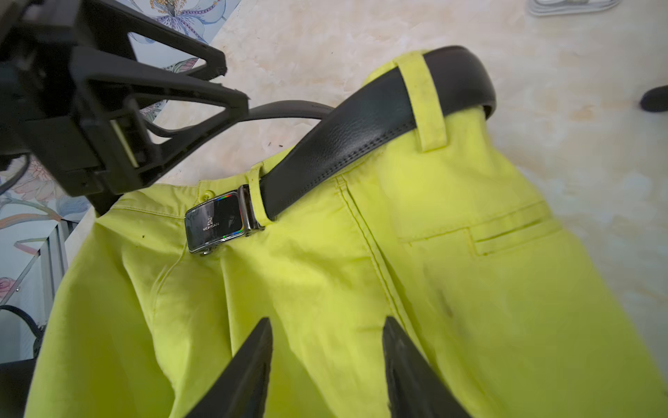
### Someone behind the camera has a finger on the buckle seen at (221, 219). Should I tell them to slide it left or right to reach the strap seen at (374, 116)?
right

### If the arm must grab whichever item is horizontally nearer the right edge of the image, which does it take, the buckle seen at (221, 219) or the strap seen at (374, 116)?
the strap

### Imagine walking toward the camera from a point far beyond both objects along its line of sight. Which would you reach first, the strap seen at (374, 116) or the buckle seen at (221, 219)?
the buckle

